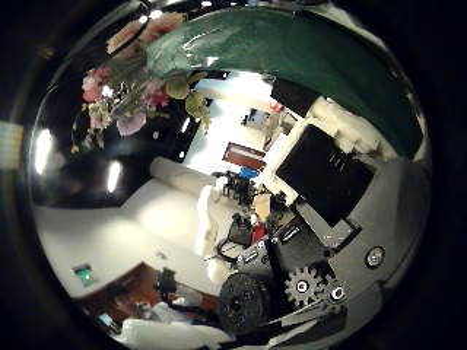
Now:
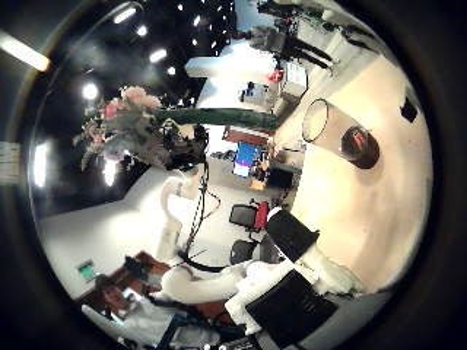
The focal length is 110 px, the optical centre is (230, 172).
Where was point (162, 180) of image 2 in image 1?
[163, 193]
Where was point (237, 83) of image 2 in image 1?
[241, 109]
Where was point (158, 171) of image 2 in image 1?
[159, 184]
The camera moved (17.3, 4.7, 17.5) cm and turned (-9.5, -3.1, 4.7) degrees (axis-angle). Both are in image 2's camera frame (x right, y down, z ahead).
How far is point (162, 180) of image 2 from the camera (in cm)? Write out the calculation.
Match in image 1: (163, 193)
Lens distortion: too large to triangulate
Depth by eye ≈ 249.9 cm
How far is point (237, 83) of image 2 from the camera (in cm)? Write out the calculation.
Match in image 1: (241, 109)
Lens distortion: too large to triangulate
Depth by eye ≈ 397.6 cm
